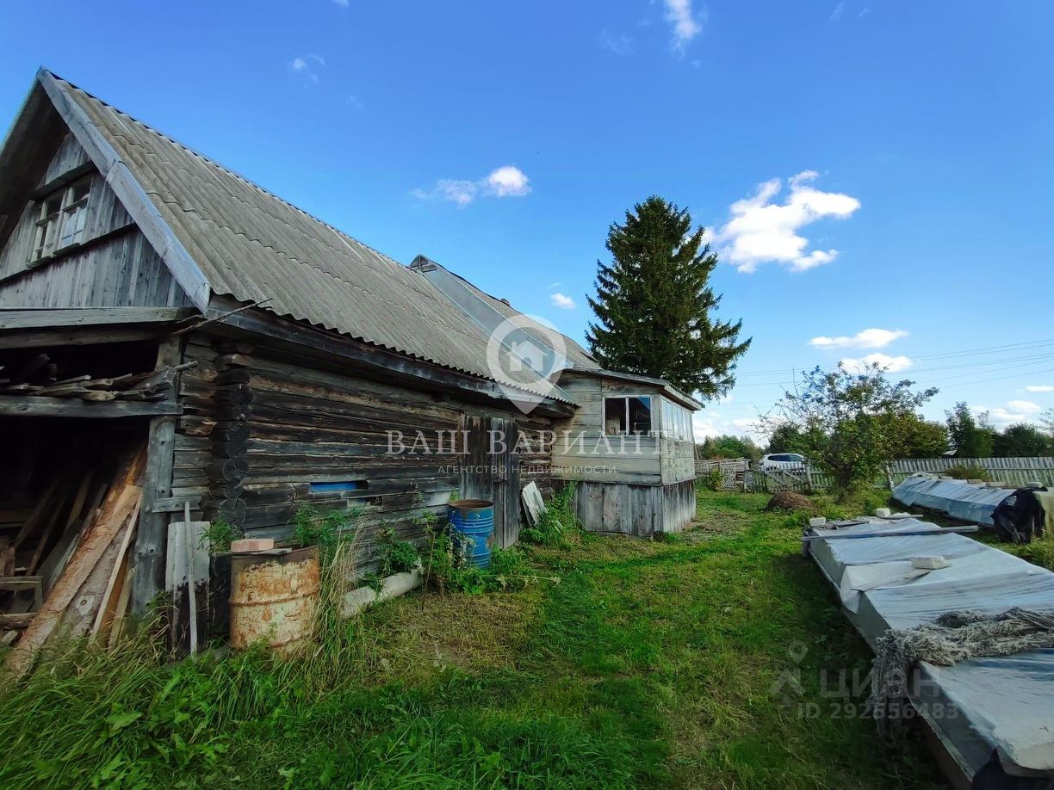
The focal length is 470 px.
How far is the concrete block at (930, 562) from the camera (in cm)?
393.6
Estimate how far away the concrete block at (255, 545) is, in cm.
361.9
